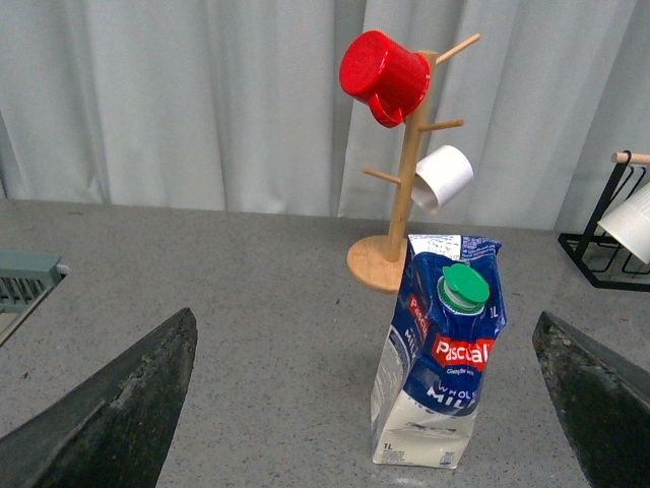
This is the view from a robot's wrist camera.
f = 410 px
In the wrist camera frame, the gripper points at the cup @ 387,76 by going up.
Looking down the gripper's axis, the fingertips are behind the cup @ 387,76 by 34.0 centimetres.
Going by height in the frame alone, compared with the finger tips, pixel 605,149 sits higher.
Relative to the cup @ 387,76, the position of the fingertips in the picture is lower.
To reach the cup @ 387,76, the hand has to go right.
